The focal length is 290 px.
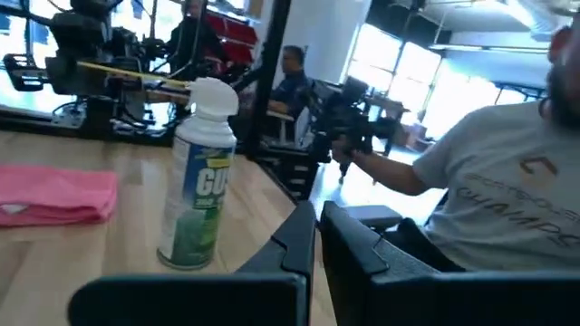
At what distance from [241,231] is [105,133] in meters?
0.418

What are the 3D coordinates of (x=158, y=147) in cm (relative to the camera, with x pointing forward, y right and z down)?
(63.5, -29.1, -4.0)

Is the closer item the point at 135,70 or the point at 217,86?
the point at 217,86

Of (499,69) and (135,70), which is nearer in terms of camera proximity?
(135,70)

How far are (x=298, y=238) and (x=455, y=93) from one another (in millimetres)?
4655

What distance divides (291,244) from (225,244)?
1.068 feet

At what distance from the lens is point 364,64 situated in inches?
150.65

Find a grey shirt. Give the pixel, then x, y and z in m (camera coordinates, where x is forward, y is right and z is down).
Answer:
[507,199], at (0.472, 0.351, 0.055)

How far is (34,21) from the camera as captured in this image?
42.5cm

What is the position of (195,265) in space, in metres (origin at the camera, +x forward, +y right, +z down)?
(0.326, -0.108, 0.112)

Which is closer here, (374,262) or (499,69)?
(374,262)

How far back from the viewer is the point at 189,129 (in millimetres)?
299

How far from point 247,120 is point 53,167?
41.5cm

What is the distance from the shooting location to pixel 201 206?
1.048 feet

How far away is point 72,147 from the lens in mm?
520

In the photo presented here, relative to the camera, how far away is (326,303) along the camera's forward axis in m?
0.320

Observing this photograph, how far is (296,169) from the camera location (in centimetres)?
83.6

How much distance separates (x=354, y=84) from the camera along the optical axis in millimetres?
736
